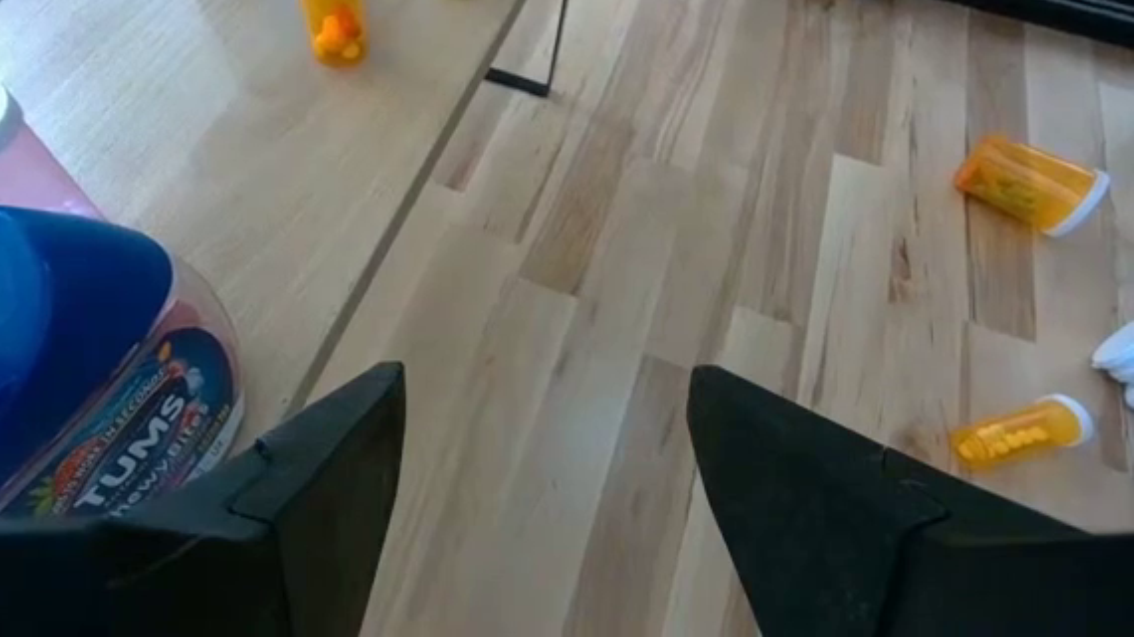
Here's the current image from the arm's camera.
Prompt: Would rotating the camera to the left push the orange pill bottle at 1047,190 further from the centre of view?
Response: yes

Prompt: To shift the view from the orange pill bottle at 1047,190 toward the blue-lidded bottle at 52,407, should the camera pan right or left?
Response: left

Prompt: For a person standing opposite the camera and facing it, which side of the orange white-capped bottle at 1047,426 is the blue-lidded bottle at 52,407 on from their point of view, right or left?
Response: right

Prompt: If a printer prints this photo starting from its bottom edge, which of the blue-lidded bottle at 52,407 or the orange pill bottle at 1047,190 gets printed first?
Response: the blue-lidded bottle

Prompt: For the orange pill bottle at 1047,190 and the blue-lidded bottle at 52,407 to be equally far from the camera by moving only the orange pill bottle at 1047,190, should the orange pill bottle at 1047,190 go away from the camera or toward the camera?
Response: toward the camera

